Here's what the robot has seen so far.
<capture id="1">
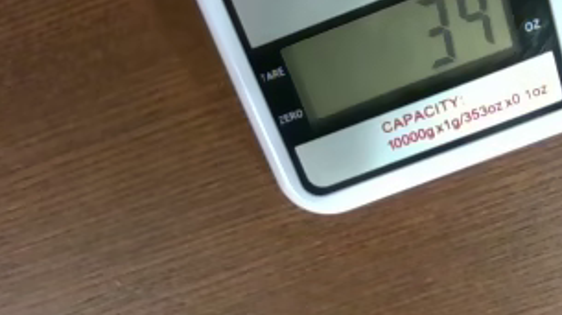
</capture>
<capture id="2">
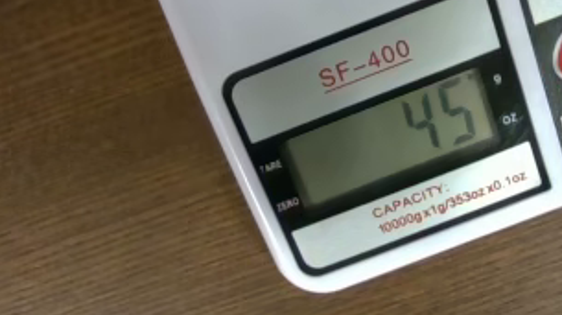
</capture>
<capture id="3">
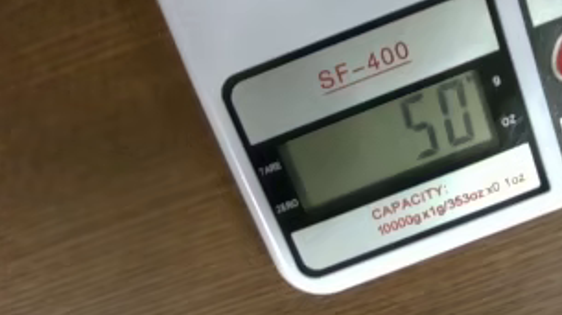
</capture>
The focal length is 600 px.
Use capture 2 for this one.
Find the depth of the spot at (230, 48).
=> around 14.7 cm
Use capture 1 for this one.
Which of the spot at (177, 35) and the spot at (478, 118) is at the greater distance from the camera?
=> the spot at (177, 35)
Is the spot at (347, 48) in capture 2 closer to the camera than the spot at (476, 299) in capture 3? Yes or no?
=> yes
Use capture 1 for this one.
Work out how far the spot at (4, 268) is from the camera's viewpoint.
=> around 18.0 cm
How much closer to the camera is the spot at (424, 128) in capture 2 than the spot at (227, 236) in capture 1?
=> 2.3 cm
